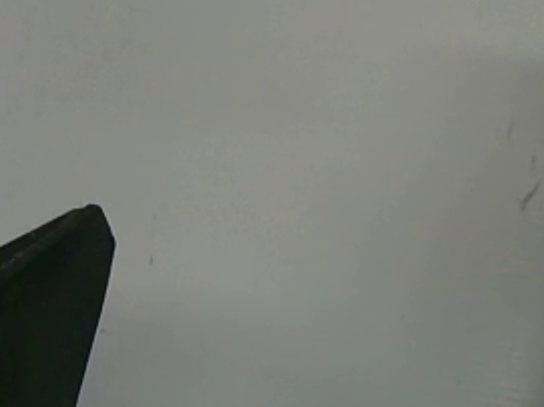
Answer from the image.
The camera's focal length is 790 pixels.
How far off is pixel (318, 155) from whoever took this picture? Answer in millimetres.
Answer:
About 461 mm from the camera.
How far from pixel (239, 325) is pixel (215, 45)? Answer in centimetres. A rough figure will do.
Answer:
Around 17 cm, point to point.
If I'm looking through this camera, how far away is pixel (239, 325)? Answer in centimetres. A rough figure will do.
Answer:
The depth is 45 cm.
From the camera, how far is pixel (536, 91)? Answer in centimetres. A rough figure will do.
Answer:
I'd estimate 45 cm.
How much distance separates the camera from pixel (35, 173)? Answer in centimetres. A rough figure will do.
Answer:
It's roughly 49 cm from the lens.
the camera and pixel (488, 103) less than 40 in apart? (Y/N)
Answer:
Y
